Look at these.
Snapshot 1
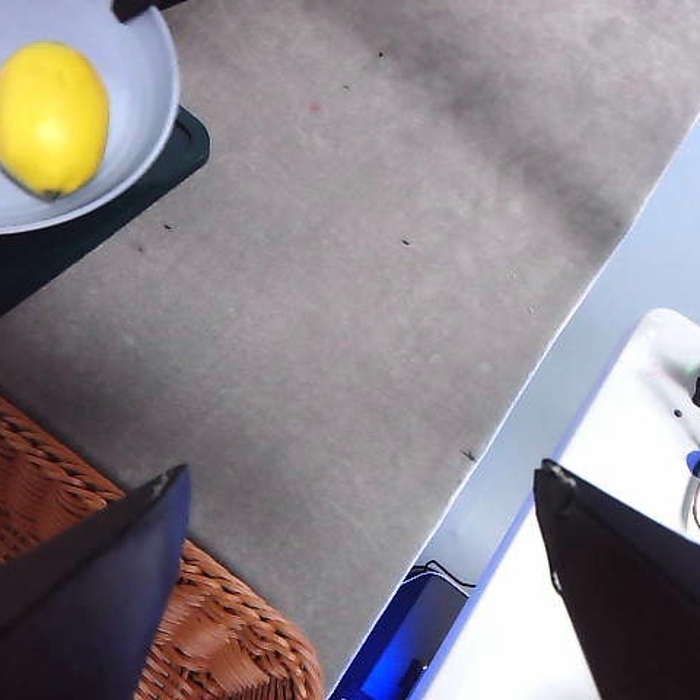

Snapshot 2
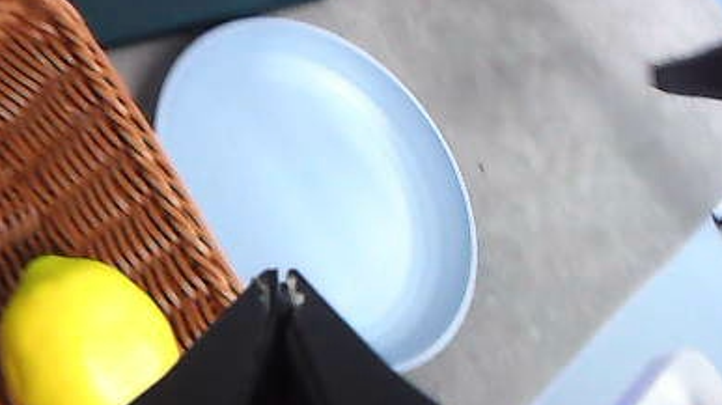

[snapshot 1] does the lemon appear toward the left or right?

Left

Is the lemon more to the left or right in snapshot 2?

Left

